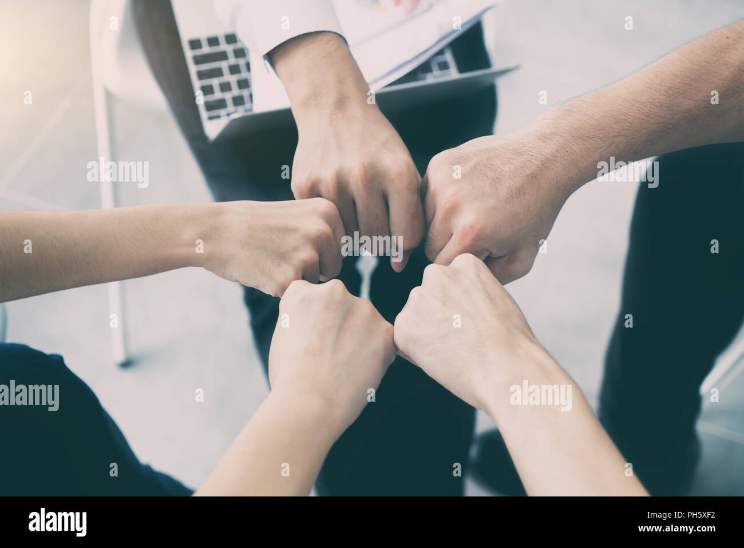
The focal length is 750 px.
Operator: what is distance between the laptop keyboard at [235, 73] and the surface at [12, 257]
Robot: 27.7 centimetres
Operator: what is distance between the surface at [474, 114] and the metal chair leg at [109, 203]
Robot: 50.5 centimetres
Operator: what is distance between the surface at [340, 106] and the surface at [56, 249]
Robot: 27.7 centimetres
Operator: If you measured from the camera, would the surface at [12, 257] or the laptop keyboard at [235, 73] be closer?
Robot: The surface at [12, 257]
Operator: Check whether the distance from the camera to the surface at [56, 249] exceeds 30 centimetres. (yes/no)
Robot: Yes
